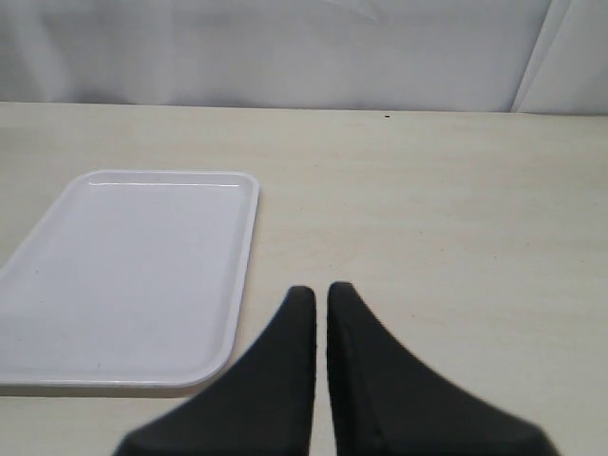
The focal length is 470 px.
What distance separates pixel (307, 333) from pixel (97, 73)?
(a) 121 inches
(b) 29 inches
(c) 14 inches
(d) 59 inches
b
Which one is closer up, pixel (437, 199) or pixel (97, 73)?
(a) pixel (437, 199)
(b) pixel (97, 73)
a
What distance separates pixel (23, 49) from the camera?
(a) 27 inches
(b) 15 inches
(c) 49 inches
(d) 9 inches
a
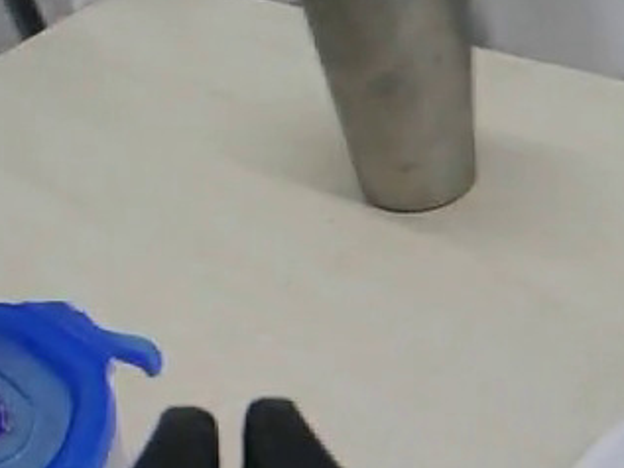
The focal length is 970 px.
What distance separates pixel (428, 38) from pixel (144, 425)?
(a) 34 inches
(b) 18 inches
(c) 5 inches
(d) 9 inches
d
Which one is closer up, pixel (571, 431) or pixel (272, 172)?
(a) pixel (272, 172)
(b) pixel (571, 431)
b
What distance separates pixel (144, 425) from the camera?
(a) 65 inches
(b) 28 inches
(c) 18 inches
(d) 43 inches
c
